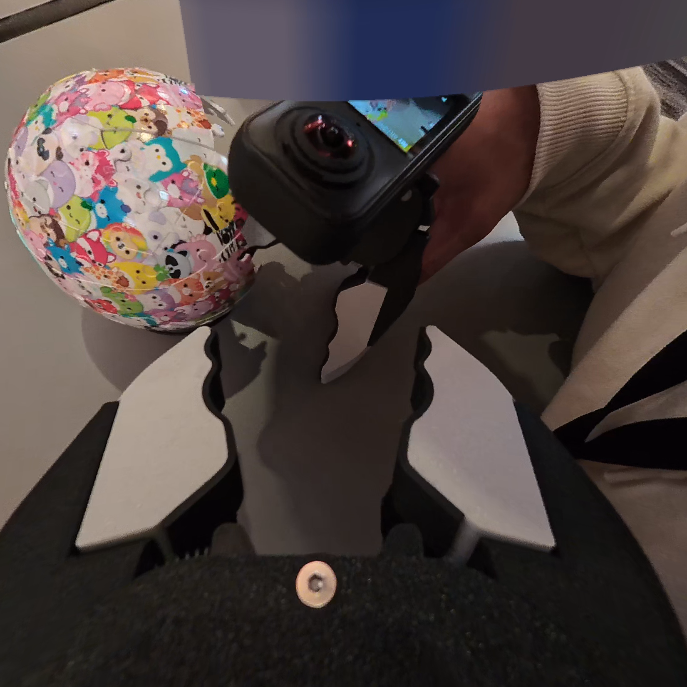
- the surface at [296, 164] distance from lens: 8 cm
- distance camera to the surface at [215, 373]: 10 cm
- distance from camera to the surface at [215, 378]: 10 cm
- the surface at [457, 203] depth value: 20 cm
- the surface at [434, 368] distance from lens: 10 cm
